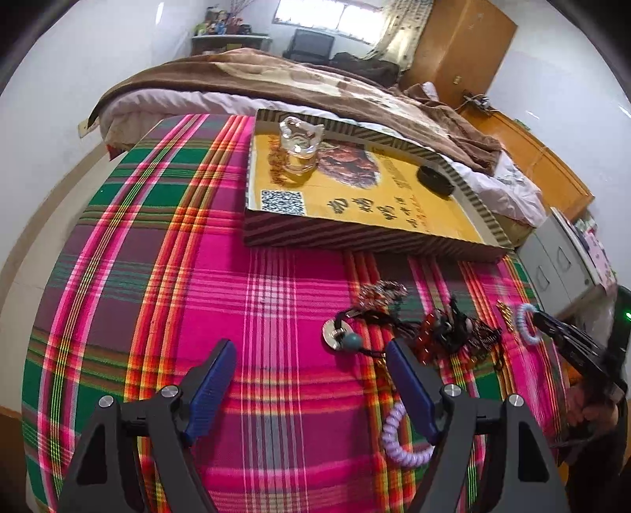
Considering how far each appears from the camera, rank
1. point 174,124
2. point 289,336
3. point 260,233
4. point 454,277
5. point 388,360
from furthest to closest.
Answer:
point 174,124 → point 454,277 → point 260,233 → point 289,336 → point 388,360

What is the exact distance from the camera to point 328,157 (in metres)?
0.280

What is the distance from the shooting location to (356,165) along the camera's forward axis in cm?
28.7

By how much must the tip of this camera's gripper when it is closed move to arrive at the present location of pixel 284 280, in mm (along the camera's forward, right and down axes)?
(35, -19, -32)

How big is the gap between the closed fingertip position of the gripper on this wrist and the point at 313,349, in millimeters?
15

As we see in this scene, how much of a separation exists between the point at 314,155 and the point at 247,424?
0.235 metres

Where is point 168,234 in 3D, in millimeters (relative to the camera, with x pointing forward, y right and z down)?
(161, -110, -32)

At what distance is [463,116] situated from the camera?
151.1cm

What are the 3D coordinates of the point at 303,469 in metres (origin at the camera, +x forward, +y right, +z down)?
(0.098, -0.005, 0.102)

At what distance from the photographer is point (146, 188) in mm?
181

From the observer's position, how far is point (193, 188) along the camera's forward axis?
19.6 centimetres

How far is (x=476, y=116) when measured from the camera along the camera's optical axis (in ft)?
4.495

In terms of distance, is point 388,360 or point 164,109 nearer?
point 388,360

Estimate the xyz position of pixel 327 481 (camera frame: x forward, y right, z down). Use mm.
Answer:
(96, 8, 111)

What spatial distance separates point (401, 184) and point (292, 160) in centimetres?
15.2

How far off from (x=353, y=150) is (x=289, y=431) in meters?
0.343

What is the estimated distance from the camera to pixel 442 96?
4.733 ft

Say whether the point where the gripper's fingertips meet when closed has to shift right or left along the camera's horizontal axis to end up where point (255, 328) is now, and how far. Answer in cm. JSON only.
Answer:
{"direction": "left", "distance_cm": 3.4}

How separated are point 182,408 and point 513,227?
1193 mm

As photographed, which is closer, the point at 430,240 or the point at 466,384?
the point at 466,384

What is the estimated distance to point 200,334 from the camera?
128 mm

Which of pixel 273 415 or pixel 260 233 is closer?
pixel 273 415

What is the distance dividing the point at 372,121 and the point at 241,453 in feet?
2.618

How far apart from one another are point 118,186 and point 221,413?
231 millimetres

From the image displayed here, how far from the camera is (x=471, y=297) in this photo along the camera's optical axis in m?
0.210

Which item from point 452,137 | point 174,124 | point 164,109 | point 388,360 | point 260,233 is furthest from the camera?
point 452,137

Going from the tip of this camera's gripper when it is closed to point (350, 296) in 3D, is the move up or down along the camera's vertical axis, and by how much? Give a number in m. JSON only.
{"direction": "up", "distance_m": 0.021}
